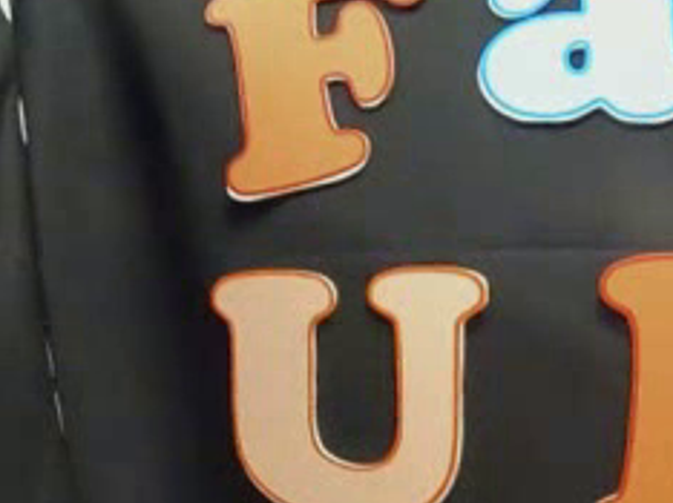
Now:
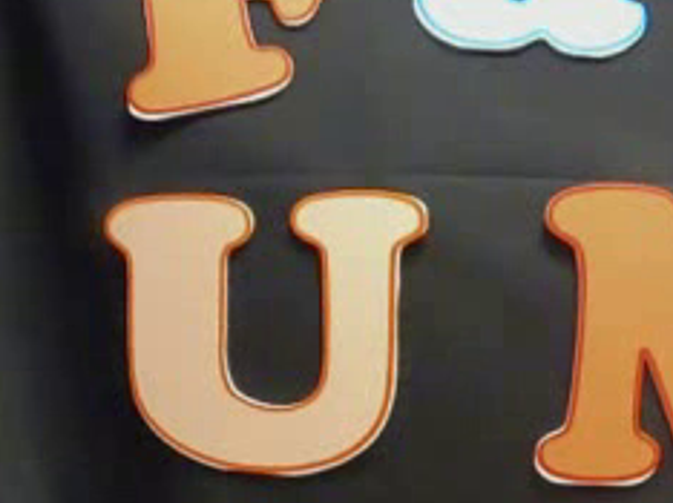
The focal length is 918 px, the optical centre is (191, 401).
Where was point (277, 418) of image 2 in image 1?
[358, 476]
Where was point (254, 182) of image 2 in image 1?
[339, 257]
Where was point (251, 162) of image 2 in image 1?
[338, 237]
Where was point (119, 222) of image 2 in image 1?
[222, 295]
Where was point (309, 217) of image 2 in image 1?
[383, 291]
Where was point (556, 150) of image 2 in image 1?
[617, 219]
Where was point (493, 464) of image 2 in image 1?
out of view
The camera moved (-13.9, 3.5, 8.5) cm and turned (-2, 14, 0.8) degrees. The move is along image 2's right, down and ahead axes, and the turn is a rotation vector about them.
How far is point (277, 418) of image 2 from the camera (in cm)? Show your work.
In image 1: (358, 476)
Lens distortion: too large to triangulate
Depth by eye ≈ 88.2 cm
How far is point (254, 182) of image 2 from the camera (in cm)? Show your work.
In image 1: (339, 257)
Lens distortion: too large to triangulate
Depth by eye ≈ 86.9 cm
